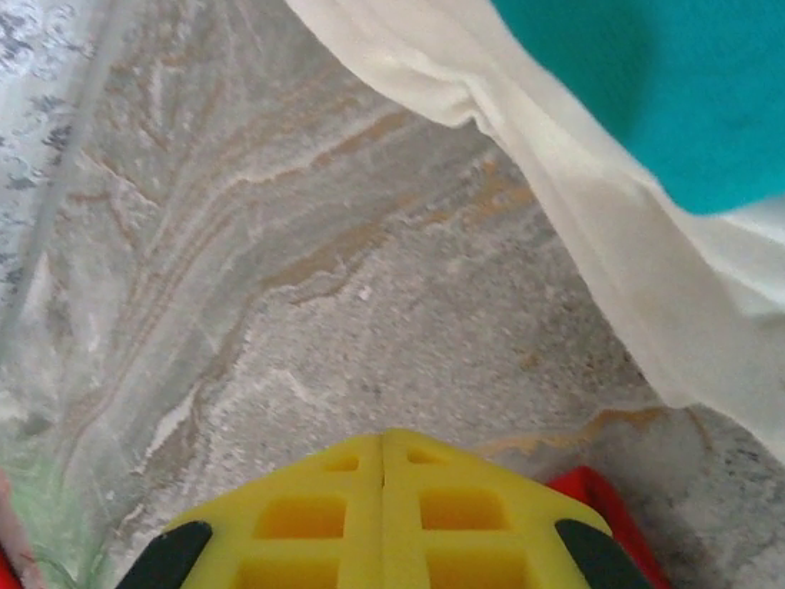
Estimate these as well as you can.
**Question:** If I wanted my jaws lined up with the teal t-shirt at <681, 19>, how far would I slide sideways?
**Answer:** 2.3 cm to the right

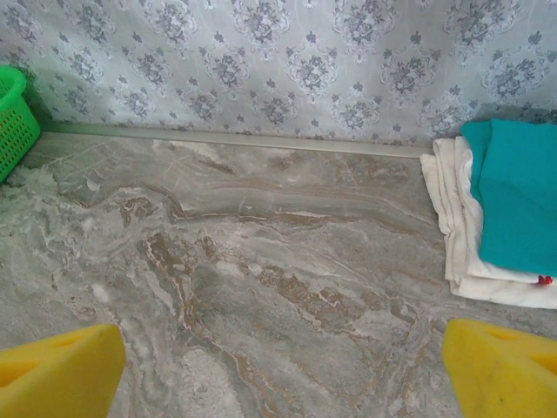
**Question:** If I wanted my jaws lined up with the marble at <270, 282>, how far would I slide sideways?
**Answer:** 1.1 cm to the left

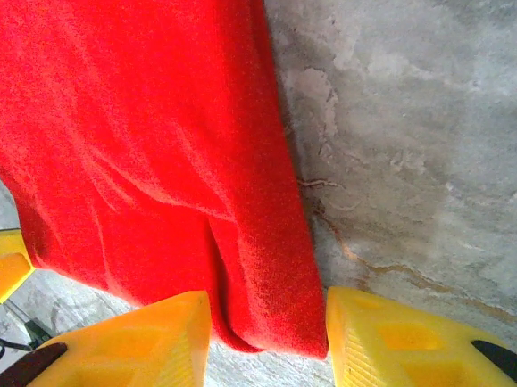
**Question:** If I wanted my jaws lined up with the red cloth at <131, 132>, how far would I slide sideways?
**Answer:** 4.7 cm to the left

